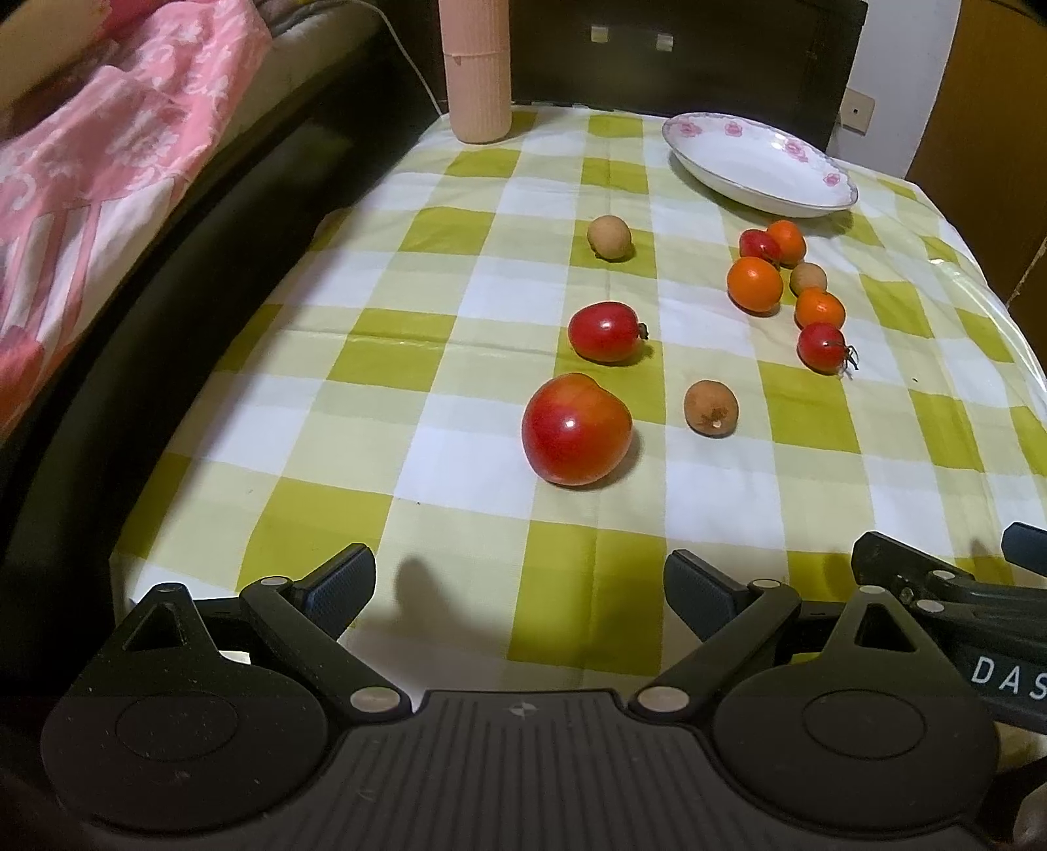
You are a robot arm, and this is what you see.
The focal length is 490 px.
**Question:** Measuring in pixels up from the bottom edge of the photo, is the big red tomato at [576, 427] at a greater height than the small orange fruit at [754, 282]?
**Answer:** no

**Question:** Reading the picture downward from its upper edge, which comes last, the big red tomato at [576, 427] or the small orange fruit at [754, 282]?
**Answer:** the big red tomato

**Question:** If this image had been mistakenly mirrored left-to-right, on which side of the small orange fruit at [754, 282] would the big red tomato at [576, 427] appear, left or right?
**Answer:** right

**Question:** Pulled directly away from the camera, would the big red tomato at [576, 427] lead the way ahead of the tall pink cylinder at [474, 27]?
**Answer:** no

